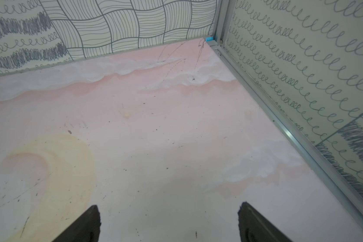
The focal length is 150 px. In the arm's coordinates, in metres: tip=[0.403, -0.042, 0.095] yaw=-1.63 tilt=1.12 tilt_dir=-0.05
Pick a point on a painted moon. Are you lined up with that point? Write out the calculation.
Painted moon: at (70, 163)
Going straight down, the gripper lands at: (169, 226)
Gap right in the image: about -0.138 m
Gap up in the image: about 0.067 m
Image right, in the arm's axes = (cos(yaw), sin(yaw)) = (cos(-1.63), sin(-1.63)) = (-0.059, -0.998)
Image up, in the arm's axes = (-sin(yaw), cos(yaw)) = (0.998, -0.059)
Move = gap right * image right + gap up * image up = -0.138 * (-0.059, -0.998) + 0.067 * (0.998, -0.059) = (0.075, 0.134) m
New position = tip + move = (0.403, -0.042) + (0.075, 0.134) = (0.478, 0.092) m
Distance to move = sqrt(0.075^2 + 0.134^2) = 0.154 m
Lined up (within 0.02 m)? 0.154 >= 0.02, so no
